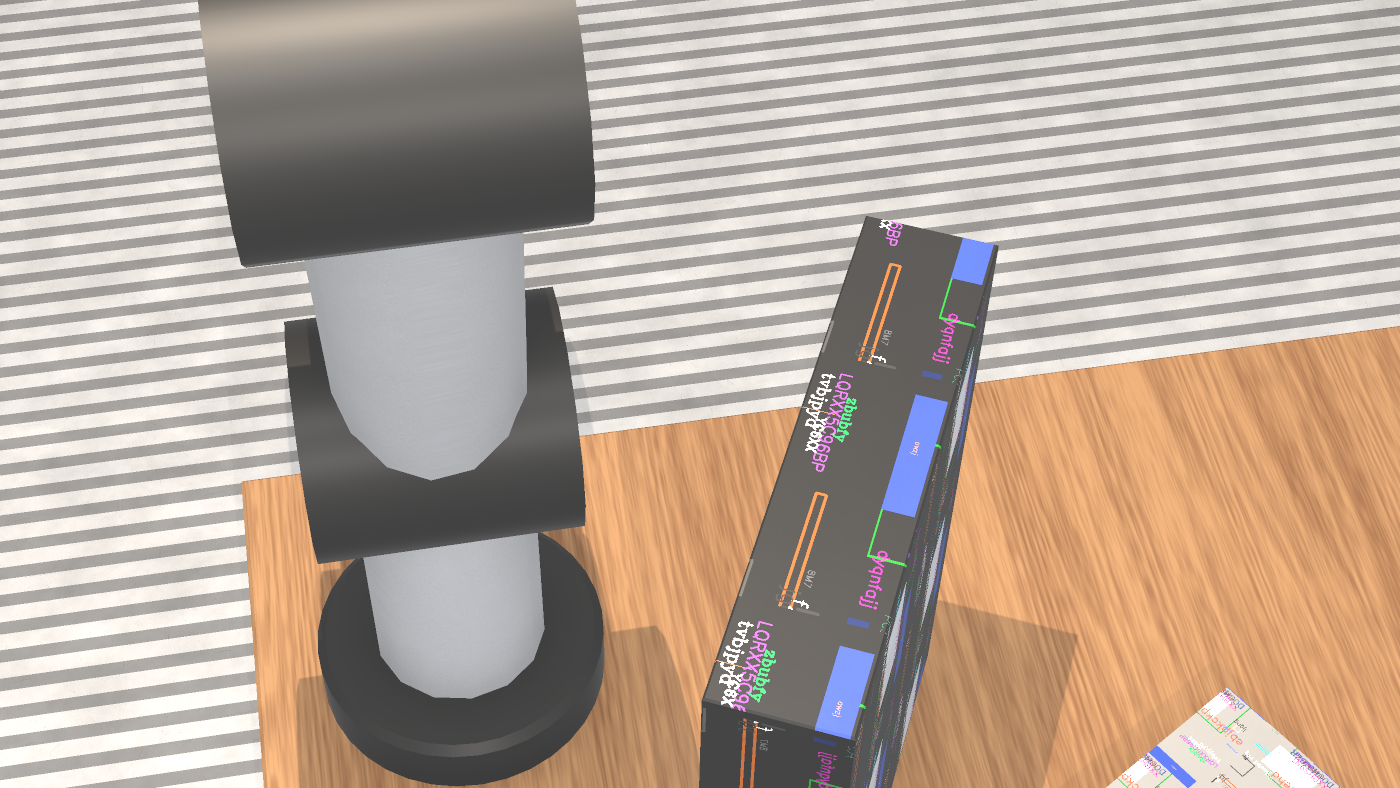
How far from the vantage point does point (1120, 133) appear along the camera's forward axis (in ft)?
7.730

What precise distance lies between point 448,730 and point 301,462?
19.5 centimetres

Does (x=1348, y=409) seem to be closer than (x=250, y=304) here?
Yes

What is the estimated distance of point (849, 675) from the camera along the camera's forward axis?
771mm

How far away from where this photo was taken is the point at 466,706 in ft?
3.484

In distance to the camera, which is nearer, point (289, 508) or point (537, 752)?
point (537, 752)

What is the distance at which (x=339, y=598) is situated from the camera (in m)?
1.097

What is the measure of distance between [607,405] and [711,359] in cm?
11.0

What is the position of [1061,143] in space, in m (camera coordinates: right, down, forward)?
(0.362, -0.251, 2.346)

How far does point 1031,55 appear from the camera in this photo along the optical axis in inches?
95.42

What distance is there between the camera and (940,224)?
2.276 meters

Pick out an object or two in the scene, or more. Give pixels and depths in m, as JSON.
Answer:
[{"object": "box", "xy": [854, 527], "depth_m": 0.808}]

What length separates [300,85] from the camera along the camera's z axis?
681 mm

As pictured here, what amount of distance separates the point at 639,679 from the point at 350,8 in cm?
49.9

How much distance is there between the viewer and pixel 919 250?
88.7 centimetres

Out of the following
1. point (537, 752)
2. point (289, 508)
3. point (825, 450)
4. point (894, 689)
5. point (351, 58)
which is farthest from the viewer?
point (289, 508)

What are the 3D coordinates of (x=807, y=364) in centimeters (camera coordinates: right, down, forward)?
(10.0, -2.7, 216.6)

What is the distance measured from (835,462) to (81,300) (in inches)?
59.75
